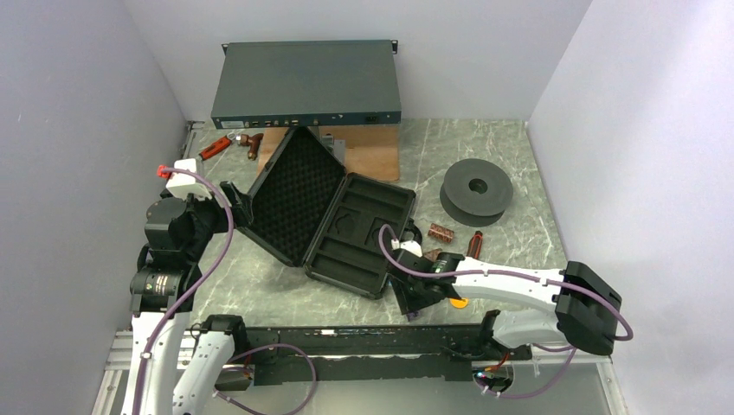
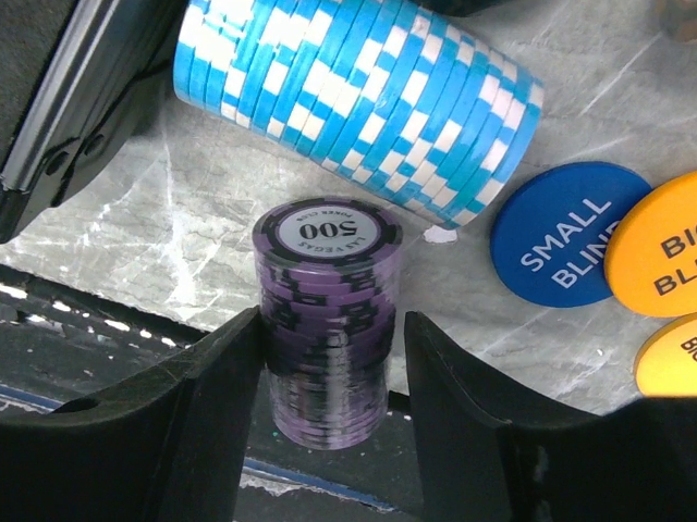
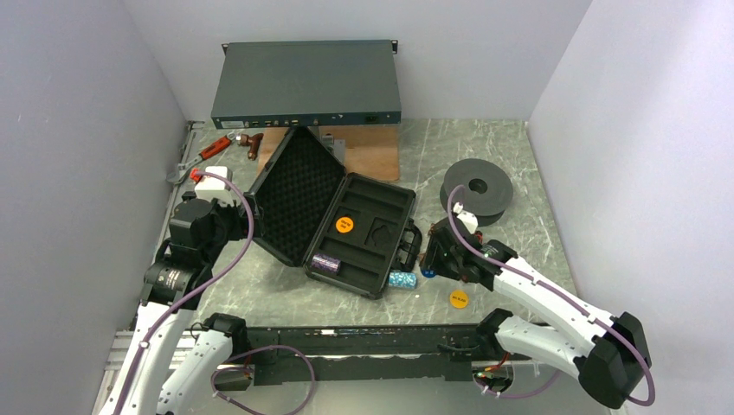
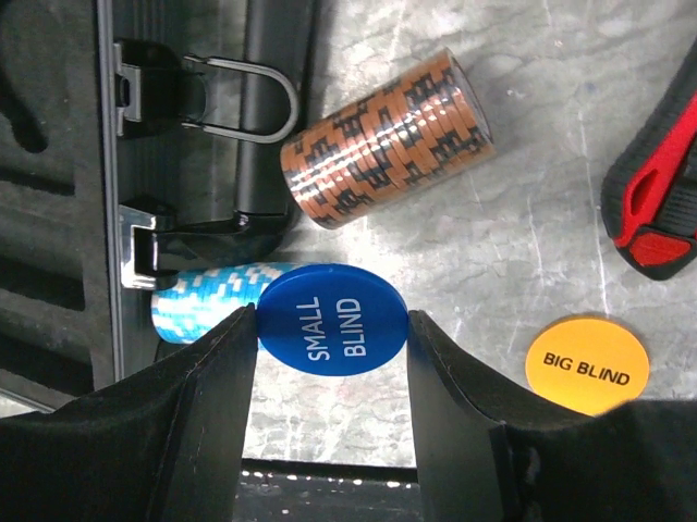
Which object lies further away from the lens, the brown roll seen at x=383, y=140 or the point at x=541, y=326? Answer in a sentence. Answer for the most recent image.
Of the brown roll seen at x=383, y=140 and the point at x=541, y=326, the one with the larger depth is the point at x=541, y=326.
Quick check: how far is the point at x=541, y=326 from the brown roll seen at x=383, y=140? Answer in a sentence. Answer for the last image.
Measured in 3D, the distance from the point at x=541, y=326 to the brown roll seen at x=383, y=140 is 109 mm.
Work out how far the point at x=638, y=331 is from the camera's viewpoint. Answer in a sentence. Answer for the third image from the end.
The range from the camera to the point at x=638, y=331 is 160 mm.
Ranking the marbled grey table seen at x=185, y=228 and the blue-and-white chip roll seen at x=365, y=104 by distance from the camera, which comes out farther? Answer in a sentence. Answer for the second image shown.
Between the blue-and-white chip roll seen at x=365, y=104 and the marbled grey table seen at x=185, y=228, the one that lies farther from the camera is the marbled grey table.
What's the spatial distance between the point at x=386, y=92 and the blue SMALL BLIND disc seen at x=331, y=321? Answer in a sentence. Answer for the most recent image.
Taking depth into account, the point at x=386, y=92 and the blue SMALL BLIND disc seen at x=331, y=321 are 78 mm apart.
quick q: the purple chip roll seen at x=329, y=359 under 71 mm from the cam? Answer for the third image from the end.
No.
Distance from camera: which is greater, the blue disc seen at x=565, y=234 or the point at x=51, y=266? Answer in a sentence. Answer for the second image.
Checking the blue disc seen at x=565, y=234 against the point at x=51, y=266, the farther from the camera turns out to be the point at x=51, y=266.
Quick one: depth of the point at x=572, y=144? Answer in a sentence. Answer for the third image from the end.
In camera coordinates, the point at x=572, y=144 has a depth of 127 mm.
